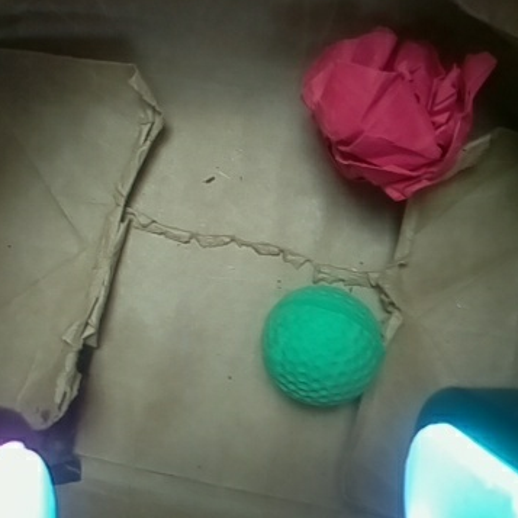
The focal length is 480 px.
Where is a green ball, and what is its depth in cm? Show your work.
Position in the image: (321, 335)
Opposite edges: (271, 311), (371, 381)
Size in pixels = sqrt((371 - 271)^2 + (381 - 311)^2) = 122 px
Actual size: about 3.8 cm
Depth = focal length * actual size / size in pixels = 480 * 3.8 / 122 = 15.0 cm
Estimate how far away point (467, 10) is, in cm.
13.3
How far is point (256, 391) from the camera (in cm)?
18.0
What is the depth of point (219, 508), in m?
0.17
